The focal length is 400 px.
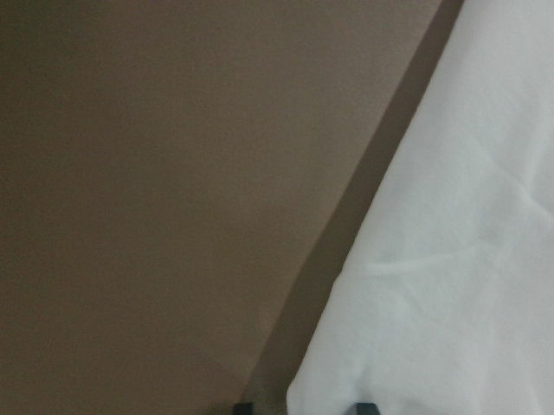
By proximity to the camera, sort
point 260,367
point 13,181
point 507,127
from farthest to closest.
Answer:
point 507,127 → point 260,367 → point 13,181

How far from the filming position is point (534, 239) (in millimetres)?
182

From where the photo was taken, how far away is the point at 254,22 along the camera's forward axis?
0.148 m

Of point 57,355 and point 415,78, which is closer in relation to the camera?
point 57,355

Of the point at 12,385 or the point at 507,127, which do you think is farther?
the point at 507,127

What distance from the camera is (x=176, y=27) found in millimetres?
141

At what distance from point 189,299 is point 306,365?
0.053m

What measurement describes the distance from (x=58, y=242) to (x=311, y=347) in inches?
3.92

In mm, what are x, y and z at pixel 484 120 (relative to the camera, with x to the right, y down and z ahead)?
(89, -38, 173)

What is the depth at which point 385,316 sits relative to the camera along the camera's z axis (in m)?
0.163

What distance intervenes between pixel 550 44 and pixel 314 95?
0.118 m

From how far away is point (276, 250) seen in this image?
0.508ft

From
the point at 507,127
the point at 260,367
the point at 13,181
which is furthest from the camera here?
the point at 507,127

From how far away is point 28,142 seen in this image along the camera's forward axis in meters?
0.131

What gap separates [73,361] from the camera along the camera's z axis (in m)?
0.138

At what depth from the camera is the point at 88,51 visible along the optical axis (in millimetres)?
134

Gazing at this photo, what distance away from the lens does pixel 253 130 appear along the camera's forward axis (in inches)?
5.90

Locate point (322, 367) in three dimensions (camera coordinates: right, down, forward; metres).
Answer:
(0.017, 0.061, 0.156)

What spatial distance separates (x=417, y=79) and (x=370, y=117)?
27mm

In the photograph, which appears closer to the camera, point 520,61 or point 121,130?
point 121,130

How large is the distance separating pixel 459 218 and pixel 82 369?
15.7 cm

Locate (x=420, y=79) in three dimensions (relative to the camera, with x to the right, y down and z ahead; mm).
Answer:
(59, -54, 167)

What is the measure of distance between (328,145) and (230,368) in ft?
0.307
